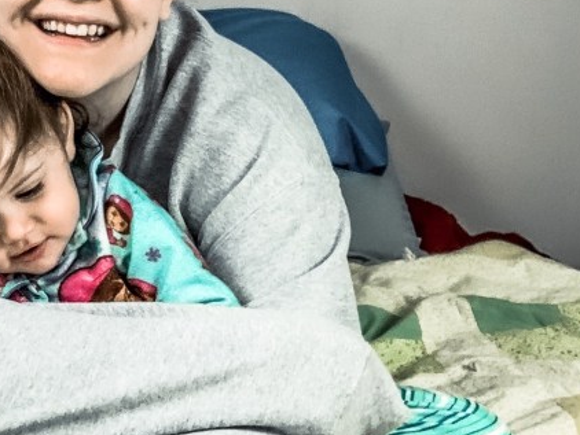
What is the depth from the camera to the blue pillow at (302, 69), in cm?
249.6
